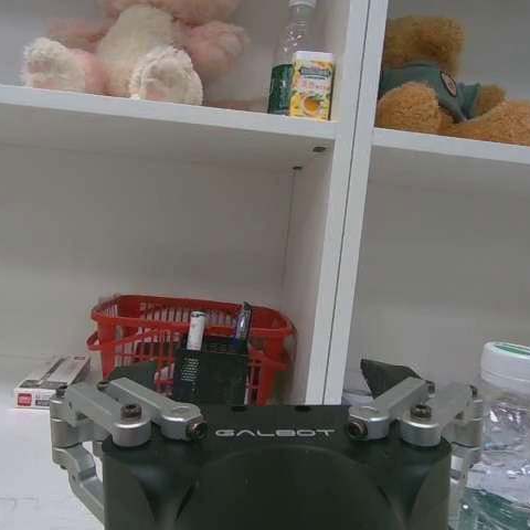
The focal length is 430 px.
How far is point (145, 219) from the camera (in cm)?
66.6
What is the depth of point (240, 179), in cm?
66.8
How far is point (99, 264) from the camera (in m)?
0.668
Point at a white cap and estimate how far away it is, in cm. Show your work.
Pixel: (515, 367)
Edge pixels: (512, 391), (521, 346)
Apparent size = √((521 − 512)² + (391 − 346)²) = 46 px
Actual size ≈ 2.5 cm
Distance = focal length × actual size ÷ apparent size = 430 × 2.5 ÷ 46 = 23.4 cm
